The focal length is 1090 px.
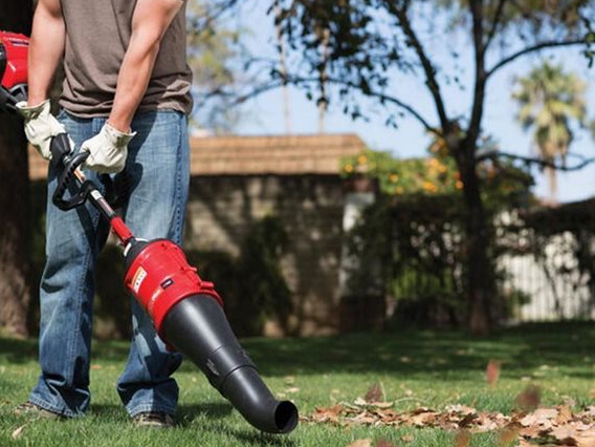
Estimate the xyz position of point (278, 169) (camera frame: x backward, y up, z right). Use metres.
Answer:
(-18.05, 0.89, -0.32)

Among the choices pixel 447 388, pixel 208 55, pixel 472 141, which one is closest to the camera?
pixel 447 388

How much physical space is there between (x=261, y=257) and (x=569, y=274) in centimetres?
466

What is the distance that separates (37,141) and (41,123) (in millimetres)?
71

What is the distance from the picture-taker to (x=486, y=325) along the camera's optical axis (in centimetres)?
1397

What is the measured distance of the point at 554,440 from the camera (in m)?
3.88

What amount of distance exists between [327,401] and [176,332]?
82.2 inches

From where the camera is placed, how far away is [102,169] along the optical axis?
410 centimetres

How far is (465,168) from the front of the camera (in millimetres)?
13726

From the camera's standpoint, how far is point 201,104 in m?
13.4

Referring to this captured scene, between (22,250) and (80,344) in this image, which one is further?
(22,250)

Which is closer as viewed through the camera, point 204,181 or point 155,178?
point 155,178

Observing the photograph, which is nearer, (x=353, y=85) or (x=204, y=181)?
(x=353, y=85)

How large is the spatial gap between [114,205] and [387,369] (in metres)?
5.12

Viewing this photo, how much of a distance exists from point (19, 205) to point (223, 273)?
456cm

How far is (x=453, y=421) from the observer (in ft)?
15.0

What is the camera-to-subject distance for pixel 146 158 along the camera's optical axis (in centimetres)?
429

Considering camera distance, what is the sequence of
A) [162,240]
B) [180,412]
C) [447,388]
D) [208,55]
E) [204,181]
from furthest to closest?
[208,55] > [204,181] > [447,388] > [180,412] > [162,240]

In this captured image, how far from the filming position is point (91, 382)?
22.0ft

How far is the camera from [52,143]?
167 inches

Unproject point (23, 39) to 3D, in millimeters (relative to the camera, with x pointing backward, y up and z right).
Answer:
(-4626, 777, -1158)

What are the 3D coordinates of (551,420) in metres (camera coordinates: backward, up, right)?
(-4.31, -0.77, 1.00)

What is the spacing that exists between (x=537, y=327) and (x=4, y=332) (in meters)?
7.75
